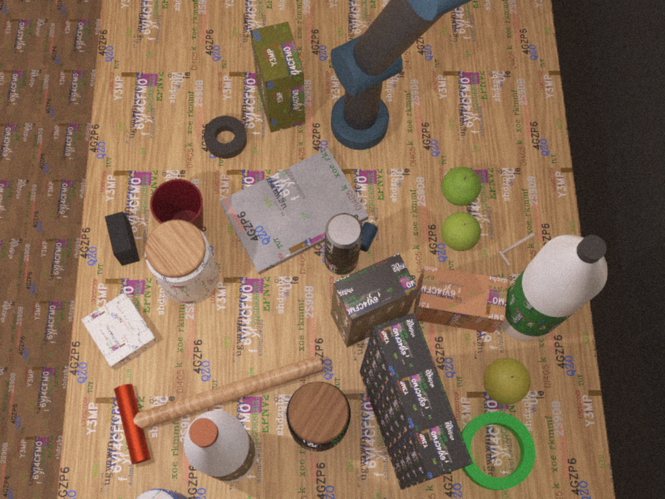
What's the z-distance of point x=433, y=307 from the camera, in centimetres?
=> 112.9
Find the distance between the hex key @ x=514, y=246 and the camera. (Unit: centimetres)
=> 124.1
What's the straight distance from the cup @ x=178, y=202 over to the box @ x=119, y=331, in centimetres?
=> 21.6
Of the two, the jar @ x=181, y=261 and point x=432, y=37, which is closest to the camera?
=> jar @ x=181, y=261
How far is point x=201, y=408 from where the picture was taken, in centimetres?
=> 113.5
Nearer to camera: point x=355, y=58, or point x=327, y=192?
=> point x=355, y=58
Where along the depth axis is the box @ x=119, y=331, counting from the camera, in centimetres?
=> 115.9
